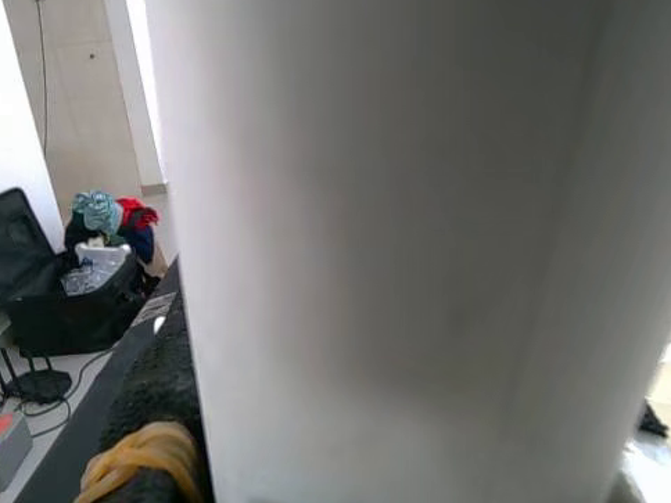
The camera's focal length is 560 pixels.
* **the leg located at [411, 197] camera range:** 4.1 centimeters.
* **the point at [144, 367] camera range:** 7.8 centimeters.
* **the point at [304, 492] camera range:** 6.1 centimeters.
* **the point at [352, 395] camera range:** 5.2 centimeters.
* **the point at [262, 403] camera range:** 5.7 centimeters.
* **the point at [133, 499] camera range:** 5.7 centimeters.
